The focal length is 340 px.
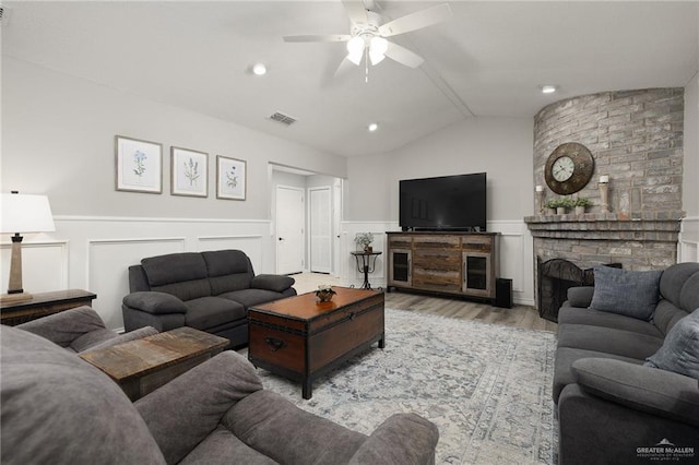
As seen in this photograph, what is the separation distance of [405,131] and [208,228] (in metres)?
3.48

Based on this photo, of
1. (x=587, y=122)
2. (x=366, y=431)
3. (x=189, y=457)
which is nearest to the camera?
(x=189, y=457)

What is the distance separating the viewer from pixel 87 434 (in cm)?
55

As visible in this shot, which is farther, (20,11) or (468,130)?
(468,130)

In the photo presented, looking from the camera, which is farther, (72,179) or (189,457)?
(72,179)

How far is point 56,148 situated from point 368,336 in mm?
3158

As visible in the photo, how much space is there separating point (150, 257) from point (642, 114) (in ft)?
17.8

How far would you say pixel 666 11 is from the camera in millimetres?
2402

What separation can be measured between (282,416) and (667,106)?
4.57 meters

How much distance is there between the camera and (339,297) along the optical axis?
9.73ft

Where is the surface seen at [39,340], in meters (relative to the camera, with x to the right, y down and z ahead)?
(-0.69, 0.24, 0.75)

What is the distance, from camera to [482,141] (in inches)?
212

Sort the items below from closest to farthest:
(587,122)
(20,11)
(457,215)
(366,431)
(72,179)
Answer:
(366,431) → (20,11) → (72,179) → (587,122) → (457,215)

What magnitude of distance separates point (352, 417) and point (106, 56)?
3437mm

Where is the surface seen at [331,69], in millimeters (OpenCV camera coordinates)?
(-194, -1759, 3625)

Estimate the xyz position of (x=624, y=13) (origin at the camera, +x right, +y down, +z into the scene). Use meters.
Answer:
(2.01, -1.60, 2.46)

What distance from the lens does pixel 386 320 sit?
4125 mm

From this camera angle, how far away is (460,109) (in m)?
5.09

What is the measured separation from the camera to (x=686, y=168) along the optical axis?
129 inches

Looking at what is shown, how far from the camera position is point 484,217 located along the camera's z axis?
16.8ft

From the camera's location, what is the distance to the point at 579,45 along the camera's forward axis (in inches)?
115

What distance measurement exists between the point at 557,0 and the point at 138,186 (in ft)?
13.2

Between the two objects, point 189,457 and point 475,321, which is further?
point 475,321
